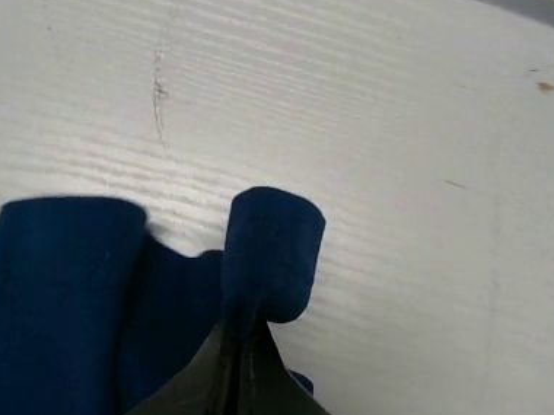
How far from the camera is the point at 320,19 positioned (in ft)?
0.64

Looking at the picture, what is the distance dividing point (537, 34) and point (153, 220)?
144 mm

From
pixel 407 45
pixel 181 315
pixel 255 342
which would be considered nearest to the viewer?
pixel 255 342

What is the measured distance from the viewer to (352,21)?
0.20 meters

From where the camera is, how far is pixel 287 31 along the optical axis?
7.59 inches

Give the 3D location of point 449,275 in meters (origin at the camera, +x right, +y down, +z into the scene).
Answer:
(0.057, 0.023, 0.188)

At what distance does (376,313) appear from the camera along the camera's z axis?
18.4cm

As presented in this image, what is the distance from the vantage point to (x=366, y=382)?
0.592 ft

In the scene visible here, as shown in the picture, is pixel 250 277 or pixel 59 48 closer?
pixel 250 277

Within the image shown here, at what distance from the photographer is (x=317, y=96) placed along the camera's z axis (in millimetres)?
191

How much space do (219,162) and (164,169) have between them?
0.02 metres

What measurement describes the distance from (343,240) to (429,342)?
0.144 ft

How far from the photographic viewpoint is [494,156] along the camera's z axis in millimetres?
195

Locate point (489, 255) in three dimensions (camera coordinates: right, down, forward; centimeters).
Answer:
(7.1, 1.6, 19.0)

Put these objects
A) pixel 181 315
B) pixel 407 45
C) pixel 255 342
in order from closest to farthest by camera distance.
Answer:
pixel 255 342
pixel 181 315
pixel 407 45

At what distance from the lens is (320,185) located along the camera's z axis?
187mm

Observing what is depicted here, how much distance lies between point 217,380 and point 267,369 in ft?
0.04

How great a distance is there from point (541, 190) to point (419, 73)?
5.7cm

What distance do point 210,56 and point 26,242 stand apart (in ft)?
0.27

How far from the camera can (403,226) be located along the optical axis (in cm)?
18.8

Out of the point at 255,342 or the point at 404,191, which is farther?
the point at 404,191

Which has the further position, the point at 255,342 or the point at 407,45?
the point at 407,45

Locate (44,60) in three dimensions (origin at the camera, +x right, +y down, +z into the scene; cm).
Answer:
(-7.3, -4.6, 18.3)
